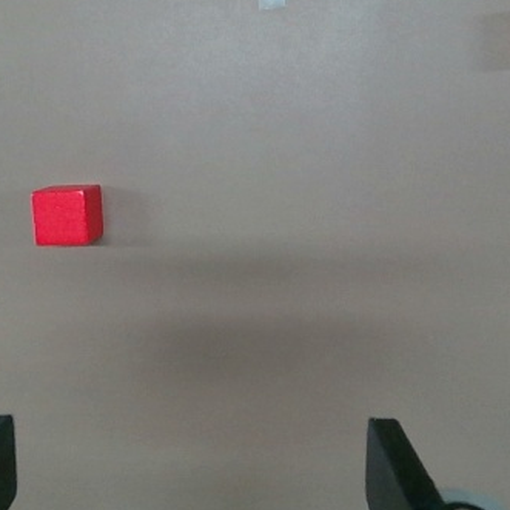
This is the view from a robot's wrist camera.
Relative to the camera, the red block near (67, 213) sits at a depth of 53.0 centimeters.
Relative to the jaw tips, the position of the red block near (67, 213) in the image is higher.
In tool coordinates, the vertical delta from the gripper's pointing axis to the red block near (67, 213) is 2.3 centimeters up.
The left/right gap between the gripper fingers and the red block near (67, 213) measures 13.6 centimeters to the left.
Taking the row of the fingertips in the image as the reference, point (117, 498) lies below it.
